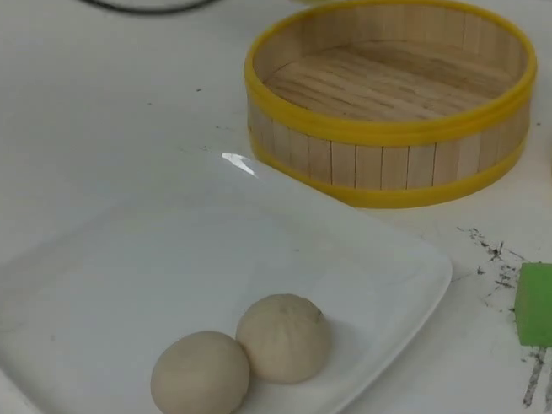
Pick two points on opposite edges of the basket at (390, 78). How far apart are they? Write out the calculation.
Real size ≈ 20.2 cm
Opposite edges: (249, 102), (529, 102)
Size in the image = 529 - 249 = 280 px
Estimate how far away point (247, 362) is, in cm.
40.2
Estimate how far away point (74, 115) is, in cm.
68.1
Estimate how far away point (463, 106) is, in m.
0.592
